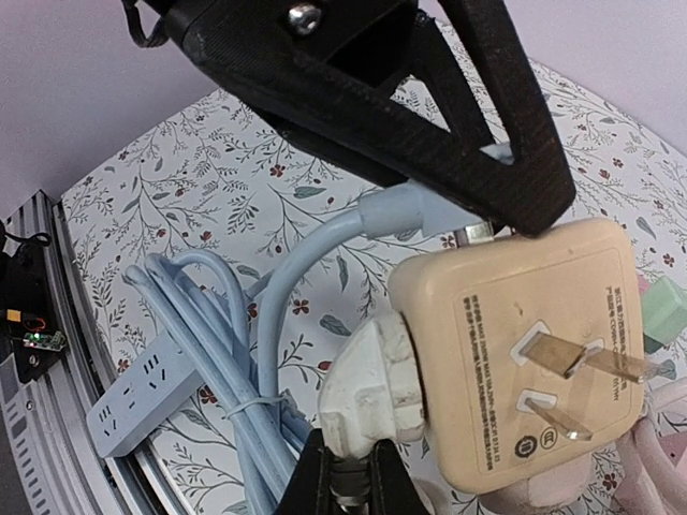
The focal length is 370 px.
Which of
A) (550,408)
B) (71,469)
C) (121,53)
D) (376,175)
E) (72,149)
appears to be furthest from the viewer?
(72,149)

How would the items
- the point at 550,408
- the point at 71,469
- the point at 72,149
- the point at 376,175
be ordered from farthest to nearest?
the point at 72,149
the point at 71,469
the point at 376,175
the point at 550,408

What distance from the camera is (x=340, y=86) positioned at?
2.42 inches

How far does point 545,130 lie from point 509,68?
1.5cm

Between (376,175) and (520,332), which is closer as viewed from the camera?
(520,332)

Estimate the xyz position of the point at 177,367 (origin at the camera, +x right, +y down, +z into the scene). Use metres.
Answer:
(-0.117, 0.078, 0.231)

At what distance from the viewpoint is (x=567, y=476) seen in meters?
0.07

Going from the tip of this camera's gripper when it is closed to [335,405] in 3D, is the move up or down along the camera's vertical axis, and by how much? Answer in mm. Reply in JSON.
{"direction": "up", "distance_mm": 19}

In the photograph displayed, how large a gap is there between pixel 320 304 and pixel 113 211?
0.29 meters

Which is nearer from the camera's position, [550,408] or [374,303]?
[550,408]

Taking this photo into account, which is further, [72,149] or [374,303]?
[72,149]

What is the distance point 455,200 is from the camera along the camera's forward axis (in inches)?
2.84

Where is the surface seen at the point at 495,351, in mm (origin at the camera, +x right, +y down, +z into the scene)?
(31, 20, 70)

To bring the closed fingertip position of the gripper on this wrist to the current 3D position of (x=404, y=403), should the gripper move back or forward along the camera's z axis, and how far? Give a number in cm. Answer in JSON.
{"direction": "back", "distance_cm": 1.7}

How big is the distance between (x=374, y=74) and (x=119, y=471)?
0.33 m

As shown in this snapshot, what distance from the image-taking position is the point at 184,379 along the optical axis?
226mm

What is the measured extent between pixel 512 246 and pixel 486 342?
0.068 feet

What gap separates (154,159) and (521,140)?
0.47m

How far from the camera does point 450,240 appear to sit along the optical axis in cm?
31.5

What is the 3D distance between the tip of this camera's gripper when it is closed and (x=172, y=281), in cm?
9.1

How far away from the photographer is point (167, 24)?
0.197 feet

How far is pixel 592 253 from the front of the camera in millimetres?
68

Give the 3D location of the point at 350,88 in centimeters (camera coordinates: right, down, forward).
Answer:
(0.1, -3.0, 6.2)

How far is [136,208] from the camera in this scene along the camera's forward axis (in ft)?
1.24

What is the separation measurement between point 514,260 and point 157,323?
0.31 m

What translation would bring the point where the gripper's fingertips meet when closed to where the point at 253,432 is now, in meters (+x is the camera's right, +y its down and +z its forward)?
(-0.033, 0.010, 0.024)

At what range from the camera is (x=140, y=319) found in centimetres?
30.1
